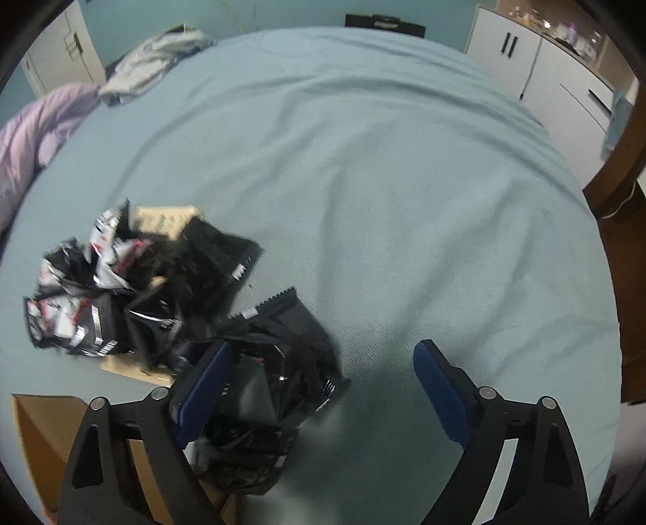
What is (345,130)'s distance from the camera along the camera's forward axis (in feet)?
0.676

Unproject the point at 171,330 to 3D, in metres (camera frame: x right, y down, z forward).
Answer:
(-0.082, 0.032, 0.115)

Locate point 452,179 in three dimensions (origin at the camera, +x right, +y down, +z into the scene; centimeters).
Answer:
(11.5, -8.1, 18.5)

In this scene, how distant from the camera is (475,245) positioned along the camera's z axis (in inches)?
6.37

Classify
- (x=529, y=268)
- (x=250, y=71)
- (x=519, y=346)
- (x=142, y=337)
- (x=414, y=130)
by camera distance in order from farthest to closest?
(x=250, y=71) → (x=414, y=130) → (x=529, y=268) → (x=519, y=346) → (x=142, y=337)

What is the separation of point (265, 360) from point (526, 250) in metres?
0.218

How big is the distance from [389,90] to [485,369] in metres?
0.311

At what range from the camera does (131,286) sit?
4.73 inches

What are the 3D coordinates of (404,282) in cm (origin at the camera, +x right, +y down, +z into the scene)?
(5.3, 0.6, 15.3)

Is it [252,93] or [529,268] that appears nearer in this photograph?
[529,268]

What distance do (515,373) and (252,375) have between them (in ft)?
0.591

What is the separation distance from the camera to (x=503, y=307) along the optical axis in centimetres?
14.4

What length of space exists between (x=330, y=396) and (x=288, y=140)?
0.675 ft

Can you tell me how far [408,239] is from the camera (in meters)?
0.164

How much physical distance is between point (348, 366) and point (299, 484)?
0.271 feet

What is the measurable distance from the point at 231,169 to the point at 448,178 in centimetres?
18.9

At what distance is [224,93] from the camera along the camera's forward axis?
0.810 feet

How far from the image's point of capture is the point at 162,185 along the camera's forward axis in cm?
19.0

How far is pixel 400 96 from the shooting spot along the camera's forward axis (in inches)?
9.23

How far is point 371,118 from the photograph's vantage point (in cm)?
21.4

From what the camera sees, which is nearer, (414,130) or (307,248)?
(307,248)

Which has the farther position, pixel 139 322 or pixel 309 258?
pixel 309 258

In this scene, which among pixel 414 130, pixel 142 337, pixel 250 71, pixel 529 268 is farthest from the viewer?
pixel 250 71
